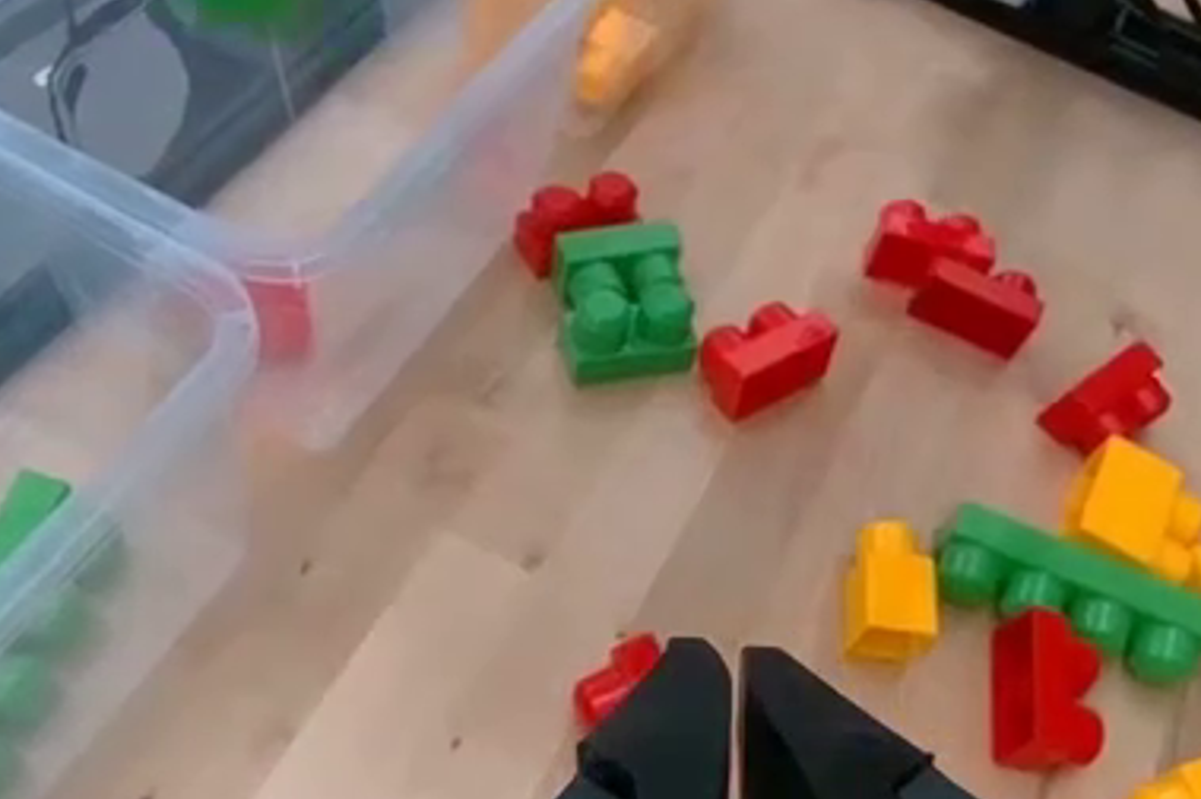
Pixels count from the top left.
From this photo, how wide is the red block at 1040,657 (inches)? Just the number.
1.5
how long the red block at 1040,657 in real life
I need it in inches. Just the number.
2.6
